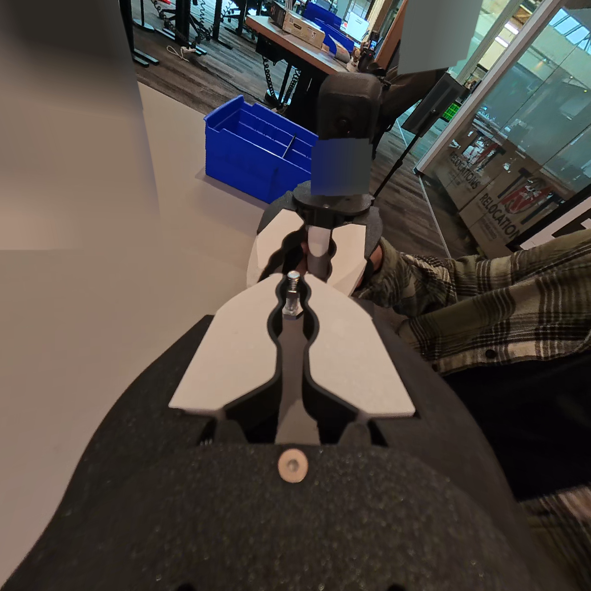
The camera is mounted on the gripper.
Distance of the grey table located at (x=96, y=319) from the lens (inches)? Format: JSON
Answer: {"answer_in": 10.6}
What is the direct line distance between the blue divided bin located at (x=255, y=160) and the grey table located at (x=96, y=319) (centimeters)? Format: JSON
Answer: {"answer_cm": 36.3}
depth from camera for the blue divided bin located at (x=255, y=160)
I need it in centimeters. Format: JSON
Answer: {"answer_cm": 45.6}
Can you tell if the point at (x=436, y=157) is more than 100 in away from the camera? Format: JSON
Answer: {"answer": true}
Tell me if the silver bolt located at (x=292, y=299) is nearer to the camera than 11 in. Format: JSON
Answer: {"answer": true}
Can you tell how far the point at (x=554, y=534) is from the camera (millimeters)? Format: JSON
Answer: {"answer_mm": 219}
